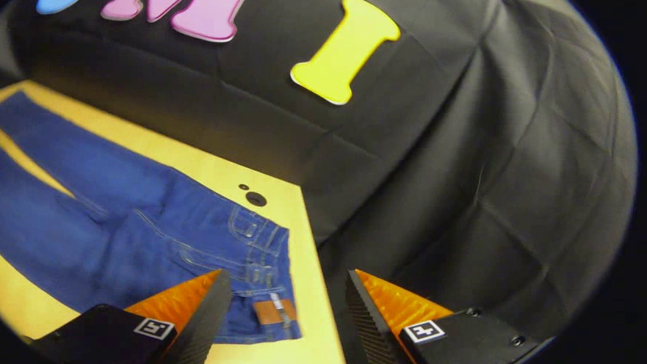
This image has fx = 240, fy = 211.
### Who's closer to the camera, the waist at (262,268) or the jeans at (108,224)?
The jeans

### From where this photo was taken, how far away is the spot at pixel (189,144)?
Approximately 555 mm

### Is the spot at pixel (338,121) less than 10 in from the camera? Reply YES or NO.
NO

